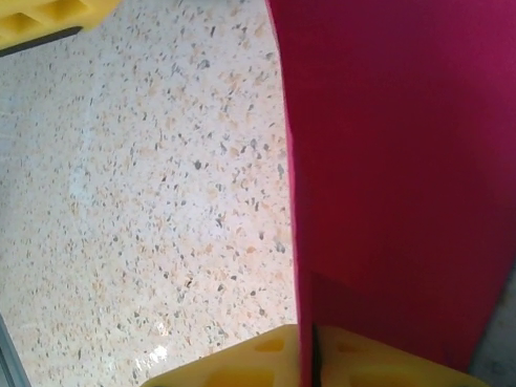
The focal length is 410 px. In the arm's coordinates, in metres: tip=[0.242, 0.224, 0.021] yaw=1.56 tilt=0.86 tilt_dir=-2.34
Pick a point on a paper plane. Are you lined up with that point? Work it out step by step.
Paper plane: pixel (438, 147)
Going straight down, the gripper lands at: (348, 331)
Gap right in the image ≈ 0.028 m
Gap up in the image ≈ 0.044 m
Image right, in the arm's axes = (cos(yaw), sin(yaw)) = (cos(1.56), sin(1.56)) = (0.011, 1.000)
Image up, in the arm's axes = (-sin(yaw), cos(yaw)) = (-1.000, 0.011)
Move = gap right × image right + gap up × image up = 0.028 × (0.011, 1.000) + 0.044 × (-1.000, 0.011) = (-0.044, 0.028) m
Goal = tip + move = (0.242, 0.224) + (-0.044, 0.028) = (0.198, 0.252) m
Length of the move = √((-0.044)² + 0.028²) = 0.052 m
Lined up (within 0.02 m)? 0.052 ≥ 0.02, so no
